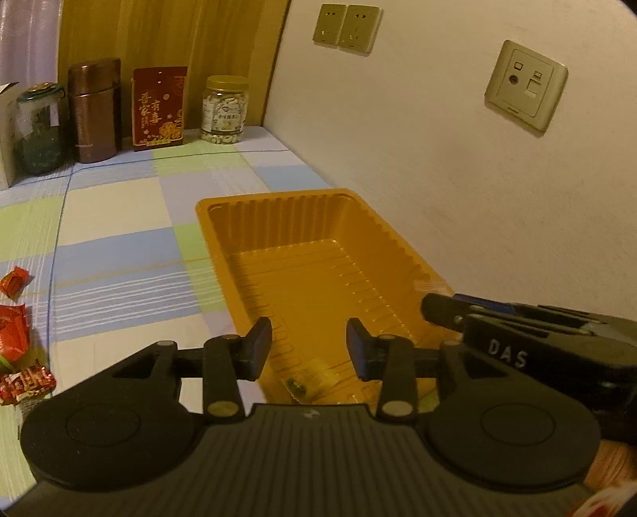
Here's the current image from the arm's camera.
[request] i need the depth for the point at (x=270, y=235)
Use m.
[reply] 0.363 m.
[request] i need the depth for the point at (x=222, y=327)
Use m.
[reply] 0.272 m.
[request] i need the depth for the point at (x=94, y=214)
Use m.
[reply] 0.344 m.
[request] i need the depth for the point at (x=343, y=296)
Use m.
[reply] 0.338 m.
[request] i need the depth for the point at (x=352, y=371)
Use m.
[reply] 0.263 m.
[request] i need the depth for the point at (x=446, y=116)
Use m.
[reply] 0.324 m.
